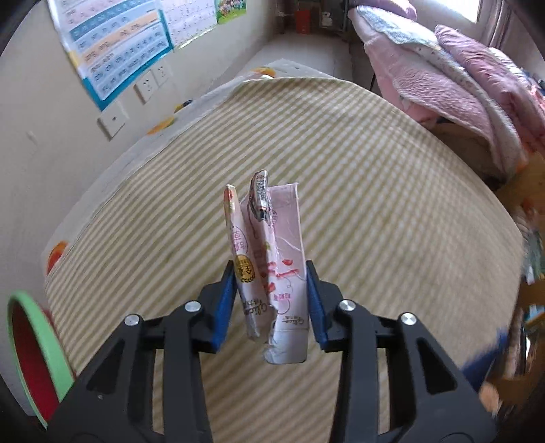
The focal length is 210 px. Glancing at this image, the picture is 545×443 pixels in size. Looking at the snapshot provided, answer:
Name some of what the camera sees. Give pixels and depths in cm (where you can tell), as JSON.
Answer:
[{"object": "green-rimmed red bin", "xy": [30, 351]}, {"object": "checked tablecloth", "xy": [374, 190], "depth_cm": 17.9}]

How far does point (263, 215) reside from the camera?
109 millimetres

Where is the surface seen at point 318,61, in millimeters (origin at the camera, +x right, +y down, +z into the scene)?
(338, -1084, 1176)

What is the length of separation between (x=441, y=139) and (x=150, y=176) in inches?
15.96

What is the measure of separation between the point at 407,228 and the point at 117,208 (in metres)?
0.29

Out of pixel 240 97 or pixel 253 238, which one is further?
pixel 240 97

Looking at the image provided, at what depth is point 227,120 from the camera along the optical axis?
0.22 m

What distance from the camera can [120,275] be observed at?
0.15 meters

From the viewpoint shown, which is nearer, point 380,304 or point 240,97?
point 380,304

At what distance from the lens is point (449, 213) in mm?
165

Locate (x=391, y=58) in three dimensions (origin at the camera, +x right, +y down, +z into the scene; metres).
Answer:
(0.299, -0.388, 0.349)

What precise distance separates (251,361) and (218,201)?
0.13 m

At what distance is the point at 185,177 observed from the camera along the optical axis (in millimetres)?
192

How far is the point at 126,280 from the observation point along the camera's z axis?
149 millimetres

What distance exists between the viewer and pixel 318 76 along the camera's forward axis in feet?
0.89

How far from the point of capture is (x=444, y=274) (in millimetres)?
139

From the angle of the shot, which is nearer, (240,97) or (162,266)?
(162,266)

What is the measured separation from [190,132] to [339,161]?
169 mm
